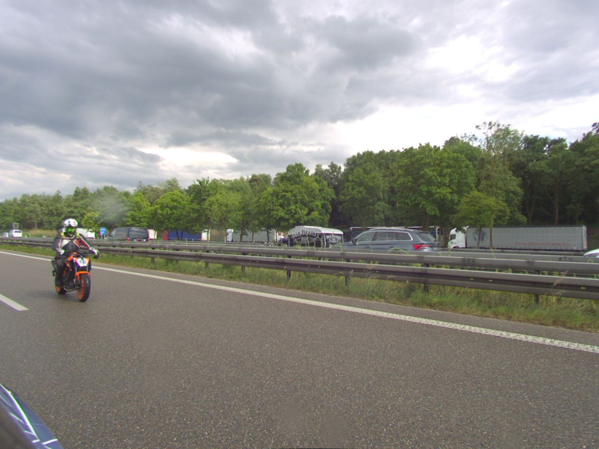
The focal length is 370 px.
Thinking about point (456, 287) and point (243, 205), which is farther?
point (243, 205)

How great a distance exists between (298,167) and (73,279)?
158 ft

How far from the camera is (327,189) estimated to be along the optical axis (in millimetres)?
56182

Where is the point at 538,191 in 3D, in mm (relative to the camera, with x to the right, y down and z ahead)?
(43907, -5844, 66923)

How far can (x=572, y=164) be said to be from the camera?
55.2 metres

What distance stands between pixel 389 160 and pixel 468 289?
73227mm

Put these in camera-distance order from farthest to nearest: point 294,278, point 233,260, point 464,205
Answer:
point 464,205, point 233,260, point 294,278

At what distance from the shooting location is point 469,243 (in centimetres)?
1151

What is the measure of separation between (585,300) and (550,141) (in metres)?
72.0

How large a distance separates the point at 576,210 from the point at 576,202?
1.08 meters

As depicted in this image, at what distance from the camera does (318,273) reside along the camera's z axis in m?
9.31

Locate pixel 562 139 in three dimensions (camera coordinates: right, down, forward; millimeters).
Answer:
(45301, -14331, 62339)

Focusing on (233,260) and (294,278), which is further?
(233,260)

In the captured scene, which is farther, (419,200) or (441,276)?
(419,200)

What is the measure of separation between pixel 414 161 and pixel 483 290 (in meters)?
33.2

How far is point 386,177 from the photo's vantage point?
245 feet

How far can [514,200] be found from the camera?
52865mm

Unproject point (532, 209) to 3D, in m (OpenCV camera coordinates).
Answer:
(43.33, -2.66, 67.73)

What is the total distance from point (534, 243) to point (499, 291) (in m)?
46.3

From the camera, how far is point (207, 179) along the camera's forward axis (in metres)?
69.3

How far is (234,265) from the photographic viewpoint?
37.1 ft

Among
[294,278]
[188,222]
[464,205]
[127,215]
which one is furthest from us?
[127,215]

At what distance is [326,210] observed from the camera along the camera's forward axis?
55.9 m
